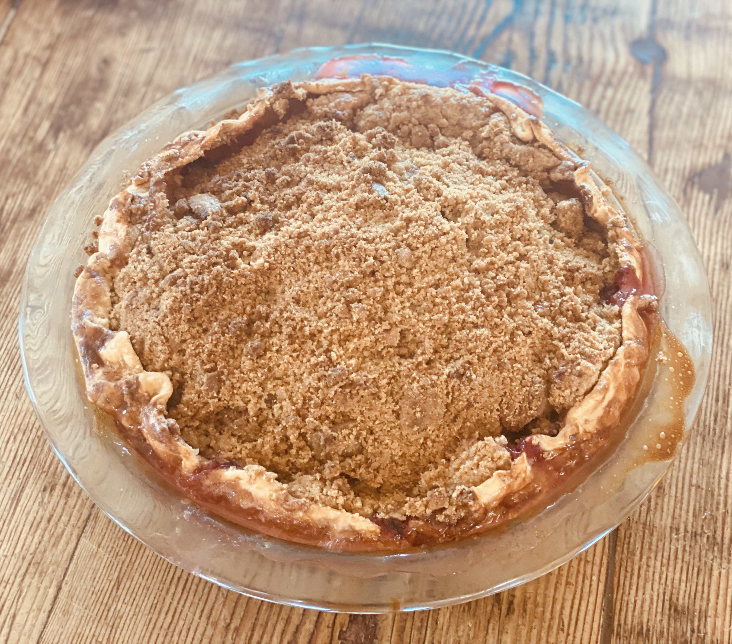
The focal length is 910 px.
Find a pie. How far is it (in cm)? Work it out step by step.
Position in the image: (367, 312)
Edges: (72, 316), (652, 307)
Apparent span = sqrt((652 - 72)**2 + (316 - 307)**2) = 580 px
True span ~ 22.6 cm
Depth = focal length * true span / apparent span = 910 * 22.6 / 580 = 35.5 cm
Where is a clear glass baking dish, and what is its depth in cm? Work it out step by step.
Position in the image: (300, 562)
Edges: (23, 357), (700, 393)
Apparent span = sqrt((700 - 23)**2 + (393 - 357)**2) = 678 px
True span ~ 27.1 cm
Depth = focal length * true span / apparent span = 910 * 27.1 / 678 = 36.4 cm
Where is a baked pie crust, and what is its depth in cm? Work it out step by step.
Position in the image: (260, 483)
Edges: (76, 325), (647, 338)
Apparent span = sqrt((647 - 76)**2 + (338 - 325)**2) = 571 px
True span ~ 21.8 cm
Depth = focal length * true span / apparent span = 910 * 21.8 / 571 = 34.7 cm
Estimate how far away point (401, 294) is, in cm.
35.7
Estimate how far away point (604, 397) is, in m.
0.342
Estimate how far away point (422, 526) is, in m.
0.331
